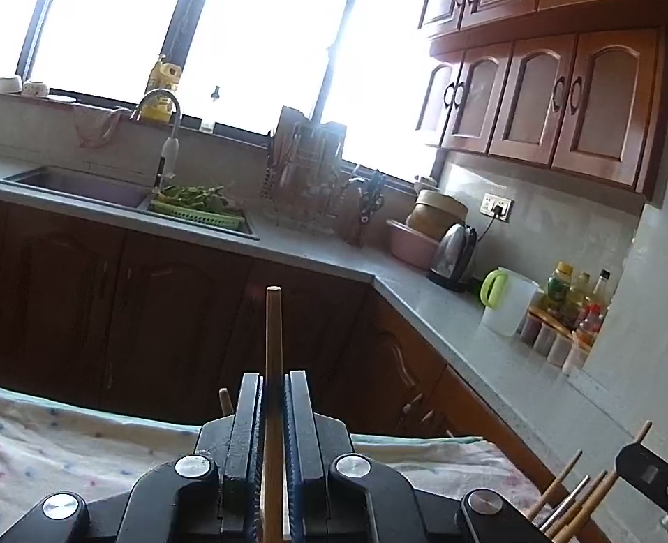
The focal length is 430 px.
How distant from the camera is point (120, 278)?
3.514ft

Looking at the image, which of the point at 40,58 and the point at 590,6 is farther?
the point at 40,58

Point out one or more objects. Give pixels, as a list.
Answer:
- wooden chopstick (272, 347)

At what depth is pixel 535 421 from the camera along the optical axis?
647mm

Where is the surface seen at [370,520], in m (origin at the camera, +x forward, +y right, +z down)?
(0.066, 0.008, 0.043)

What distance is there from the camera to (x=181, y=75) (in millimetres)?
1587

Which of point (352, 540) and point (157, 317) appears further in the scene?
point (157, 317)

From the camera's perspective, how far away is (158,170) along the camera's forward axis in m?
1.390

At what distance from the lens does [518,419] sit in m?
0.649

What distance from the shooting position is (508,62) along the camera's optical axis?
1238 millimetres

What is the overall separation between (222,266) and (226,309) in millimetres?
130

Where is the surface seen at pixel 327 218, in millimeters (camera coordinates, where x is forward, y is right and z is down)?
(1618, -22, -201)

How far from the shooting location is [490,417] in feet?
2.346

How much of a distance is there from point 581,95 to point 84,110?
1651 mm

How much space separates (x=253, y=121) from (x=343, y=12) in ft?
2.206

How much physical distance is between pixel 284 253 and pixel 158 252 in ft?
1.129

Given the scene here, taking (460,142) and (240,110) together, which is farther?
(240,110)

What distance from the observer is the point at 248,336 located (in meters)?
1.239
